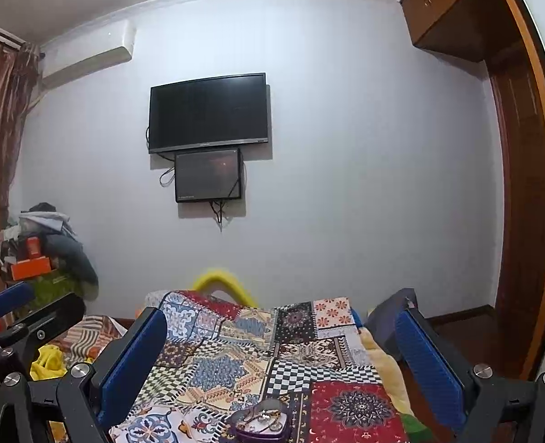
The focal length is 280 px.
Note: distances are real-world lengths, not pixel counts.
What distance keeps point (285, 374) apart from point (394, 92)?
173.5 centimetres

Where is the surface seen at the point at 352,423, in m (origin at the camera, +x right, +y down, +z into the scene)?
(0.128, 0.326, 0.354)

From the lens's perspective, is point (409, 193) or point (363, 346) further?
point (409, 193)

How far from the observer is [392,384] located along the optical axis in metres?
0.562

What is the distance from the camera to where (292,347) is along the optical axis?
80.7cm

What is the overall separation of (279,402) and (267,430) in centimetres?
6.5

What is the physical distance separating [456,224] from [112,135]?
2408 mm

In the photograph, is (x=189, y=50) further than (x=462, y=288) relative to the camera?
No

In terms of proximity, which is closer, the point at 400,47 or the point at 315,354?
the point at 315,354

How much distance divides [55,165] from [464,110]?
302.9cm

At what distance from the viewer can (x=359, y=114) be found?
5.179 ft

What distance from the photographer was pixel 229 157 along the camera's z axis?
1541mm

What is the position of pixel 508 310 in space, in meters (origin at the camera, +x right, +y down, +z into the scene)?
(1.712, 0.624, 1.418)

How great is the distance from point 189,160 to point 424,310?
182.7 cm

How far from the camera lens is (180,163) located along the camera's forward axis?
60.67 inches

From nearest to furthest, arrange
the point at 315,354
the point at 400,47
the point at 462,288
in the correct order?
the point at 315,354
the point at 400,47
the point at 462,288

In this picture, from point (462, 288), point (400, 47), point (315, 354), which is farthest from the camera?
point (462, 288)

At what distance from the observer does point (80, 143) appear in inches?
62.71

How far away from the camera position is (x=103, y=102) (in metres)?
1.574

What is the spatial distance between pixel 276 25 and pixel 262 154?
922mm

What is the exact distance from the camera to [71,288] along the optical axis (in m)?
1.493

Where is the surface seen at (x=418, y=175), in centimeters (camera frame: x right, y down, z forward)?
(93.2, -30.1, 160.4)

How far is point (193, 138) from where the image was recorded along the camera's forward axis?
153.1cm
